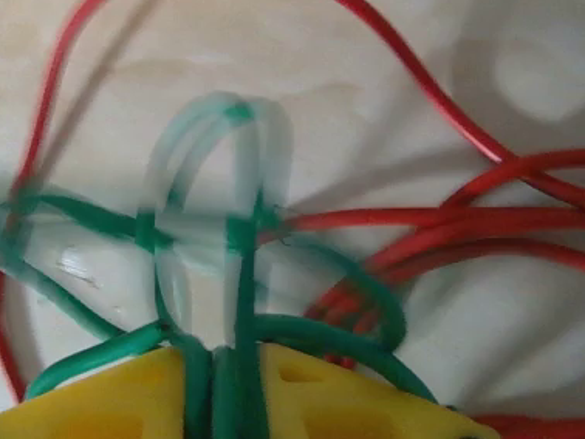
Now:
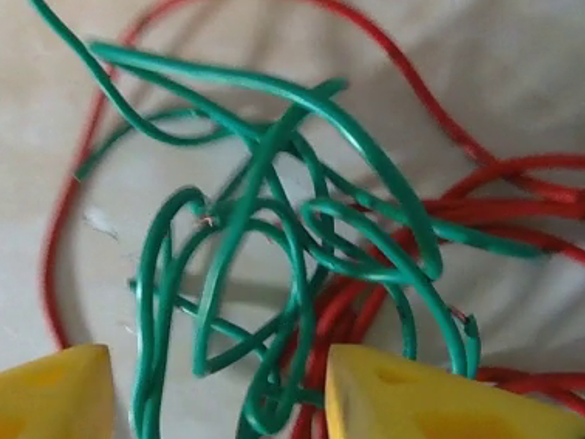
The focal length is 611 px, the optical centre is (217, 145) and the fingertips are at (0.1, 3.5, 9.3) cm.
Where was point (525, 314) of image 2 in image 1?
[542, 349]
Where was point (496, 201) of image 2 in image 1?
[507, 211]
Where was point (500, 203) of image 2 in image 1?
[513, 213]
